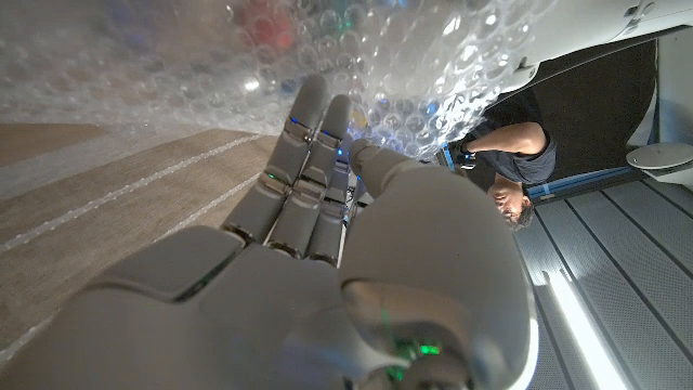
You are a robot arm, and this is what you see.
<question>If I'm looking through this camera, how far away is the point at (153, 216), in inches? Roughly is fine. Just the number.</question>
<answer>19</answer>
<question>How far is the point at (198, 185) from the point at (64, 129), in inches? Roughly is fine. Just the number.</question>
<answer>10</answer>
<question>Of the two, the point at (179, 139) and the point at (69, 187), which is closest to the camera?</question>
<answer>point at (69, 187)</answer>
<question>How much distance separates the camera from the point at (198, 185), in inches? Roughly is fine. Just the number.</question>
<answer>23</answer>
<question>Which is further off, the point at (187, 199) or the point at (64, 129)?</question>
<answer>point at (187, 199)</answer>
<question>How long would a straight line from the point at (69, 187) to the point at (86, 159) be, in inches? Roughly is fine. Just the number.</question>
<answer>2</answer>
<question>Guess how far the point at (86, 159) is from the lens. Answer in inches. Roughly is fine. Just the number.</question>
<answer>17</answer>
